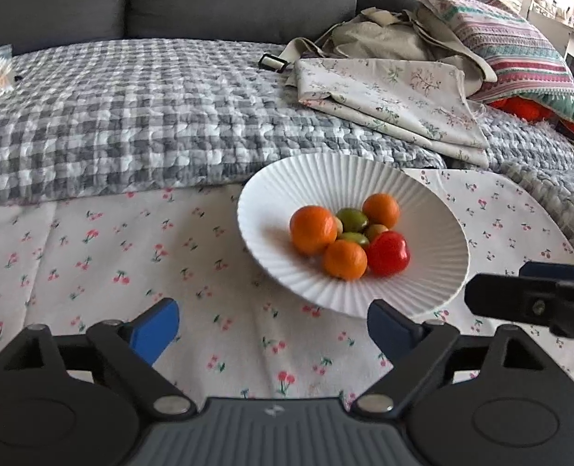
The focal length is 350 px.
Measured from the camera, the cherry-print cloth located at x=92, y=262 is 272 mm away.
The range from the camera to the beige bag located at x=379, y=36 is 622 mm.
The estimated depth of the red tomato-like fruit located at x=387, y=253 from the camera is 283 mm.
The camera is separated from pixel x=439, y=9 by 593 mm.
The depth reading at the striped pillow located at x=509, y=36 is 539 mm.
